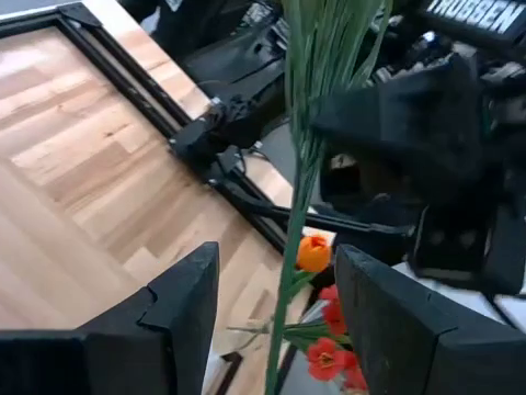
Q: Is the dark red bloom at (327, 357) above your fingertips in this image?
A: No.
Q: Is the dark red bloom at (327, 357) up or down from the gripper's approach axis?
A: Move down.
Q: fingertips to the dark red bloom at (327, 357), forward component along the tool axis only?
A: Still 160 millimetres.
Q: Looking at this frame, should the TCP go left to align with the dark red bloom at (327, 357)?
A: no
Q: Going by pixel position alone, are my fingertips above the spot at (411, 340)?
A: Yes.
